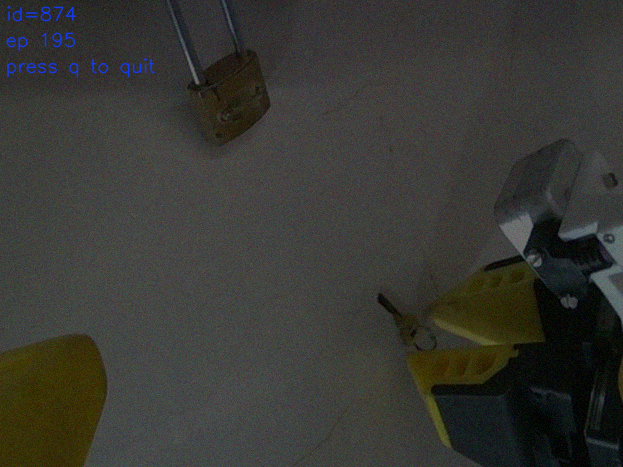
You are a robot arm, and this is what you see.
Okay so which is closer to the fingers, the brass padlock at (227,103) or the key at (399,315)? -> The jaws are nearer to one of the brass padlock at (227,103) and the key at (399,315), namely the brass padlock.
